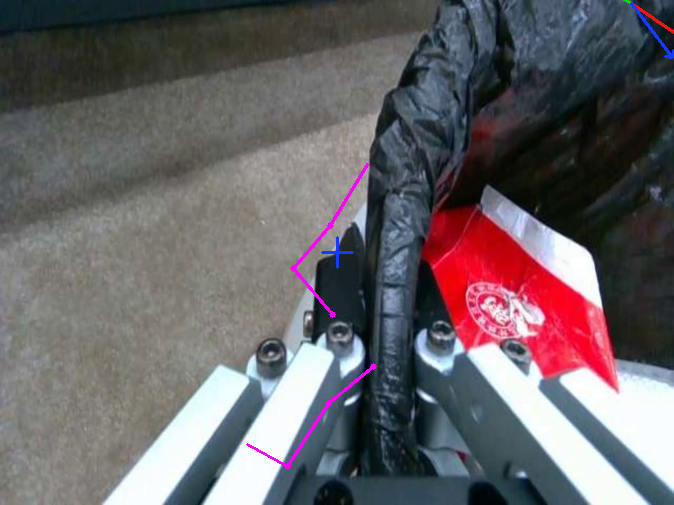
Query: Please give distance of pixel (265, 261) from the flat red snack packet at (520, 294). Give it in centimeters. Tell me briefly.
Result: 31.3 cm
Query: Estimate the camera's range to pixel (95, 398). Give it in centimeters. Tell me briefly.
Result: Somewhere near 34.7 cm.
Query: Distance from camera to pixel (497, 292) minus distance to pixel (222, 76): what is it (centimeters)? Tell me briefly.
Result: -32.2 cm.
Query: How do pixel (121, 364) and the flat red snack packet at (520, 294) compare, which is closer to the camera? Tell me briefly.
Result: Closer: the flat red snack packet at (520, 294)
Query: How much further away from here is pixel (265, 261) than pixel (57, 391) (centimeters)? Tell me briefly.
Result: Roughly 10.7 cm.
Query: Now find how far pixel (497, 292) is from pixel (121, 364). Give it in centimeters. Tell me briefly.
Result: Somewhere around 36.7 cm.
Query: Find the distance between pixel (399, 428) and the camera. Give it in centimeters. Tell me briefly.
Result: Roughly 8.8 cm.
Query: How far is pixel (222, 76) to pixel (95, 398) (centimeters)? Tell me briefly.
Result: Roughly 37.1 cm.
